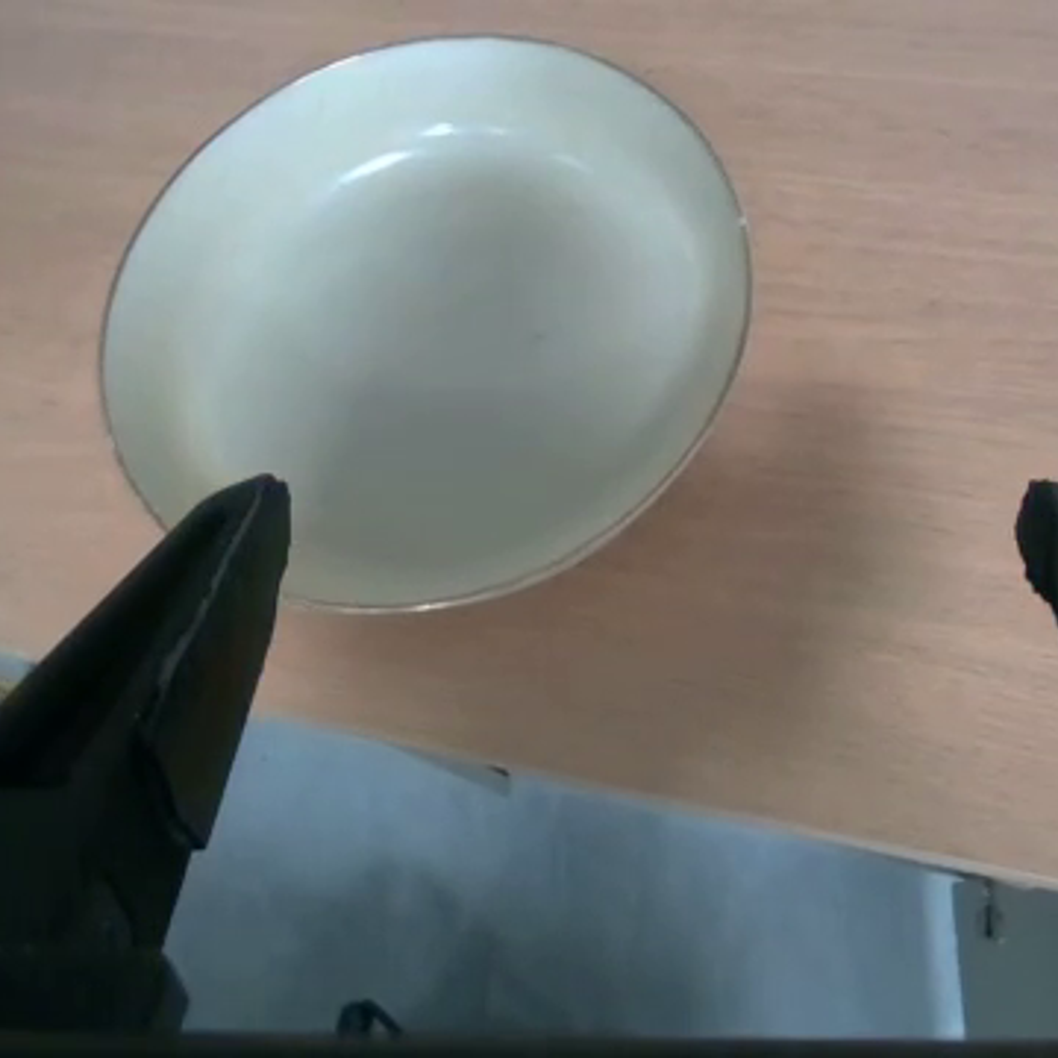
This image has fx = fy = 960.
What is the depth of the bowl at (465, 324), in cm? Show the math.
Actual size ≈ 14.0 cm
Edge pixels: (107, 324), (745, 324)
Size in the image = 745 - 107 = 638 px
Distance = focal length * actual size / size in the image = 960 * 14.0 / 638 = 21.1 cm
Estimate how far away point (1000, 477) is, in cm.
20.1
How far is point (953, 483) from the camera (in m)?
0.202
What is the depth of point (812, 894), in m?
0.899
